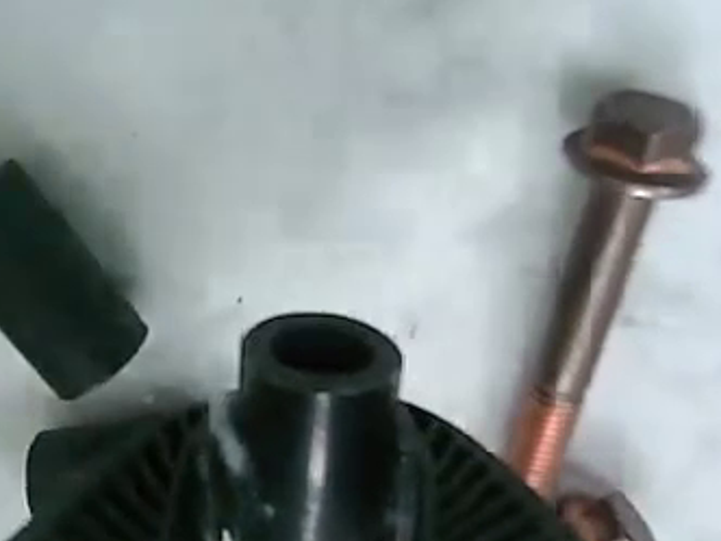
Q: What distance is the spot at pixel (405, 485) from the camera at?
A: approx. 119 mm
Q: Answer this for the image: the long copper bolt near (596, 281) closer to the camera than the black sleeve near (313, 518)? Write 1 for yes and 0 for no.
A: 0
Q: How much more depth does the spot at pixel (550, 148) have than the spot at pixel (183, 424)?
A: approx. 23 mm
